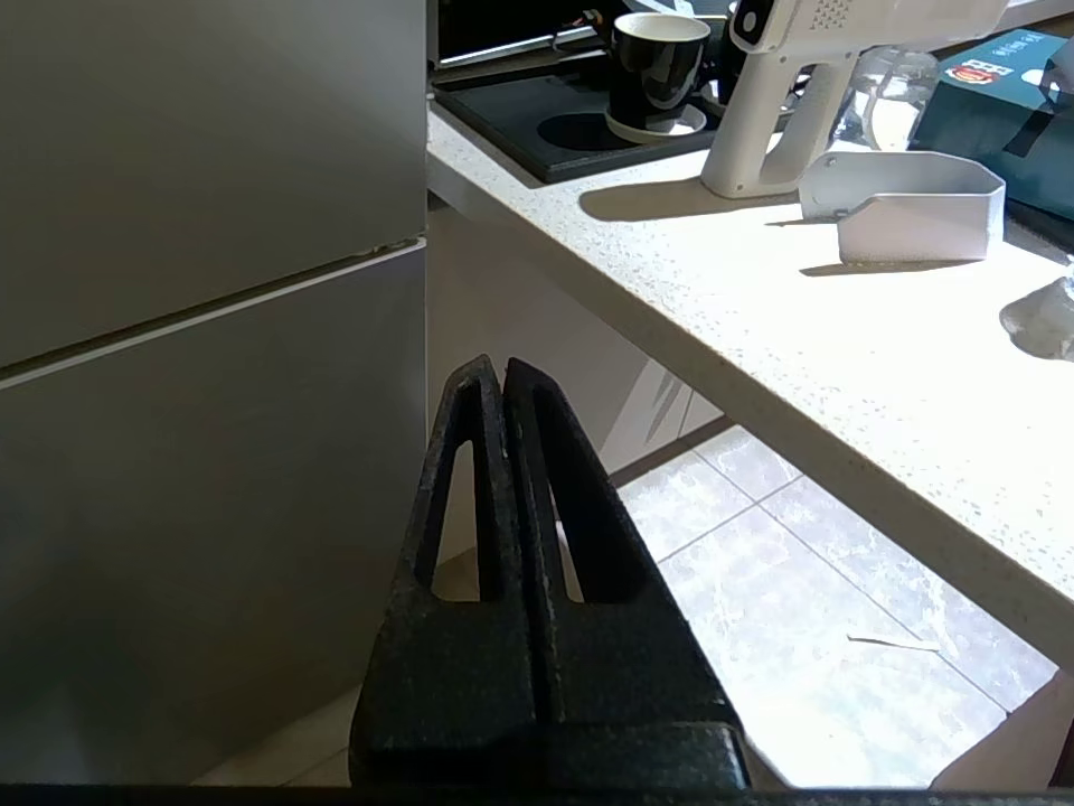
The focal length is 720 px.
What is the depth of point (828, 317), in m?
0.531
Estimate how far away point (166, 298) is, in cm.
59.7
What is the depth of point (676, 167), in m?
0.713
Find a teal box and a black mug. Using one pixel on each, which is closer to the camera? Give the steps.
Teal box: at (1065, 155), depth ≈ 59.9 cm
Black mug: at (657, 40), depth ≈ 67.2 cm
Comparison: 59.9 < 67.2
Closer: teal box
